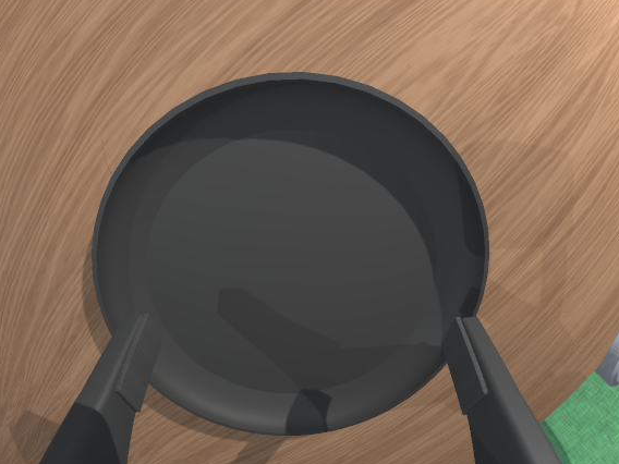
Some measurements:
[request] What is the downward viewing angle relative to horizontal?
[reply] 71 deg
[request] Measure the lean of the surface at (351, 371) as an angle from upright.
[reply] 90 deg
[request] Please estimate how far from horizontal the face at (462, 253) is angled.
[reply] 36 deg
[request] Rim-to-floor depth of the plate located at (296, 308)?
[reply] 0.6 inches
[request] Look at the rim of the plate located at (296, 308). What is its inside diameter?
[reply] 6.1 inches
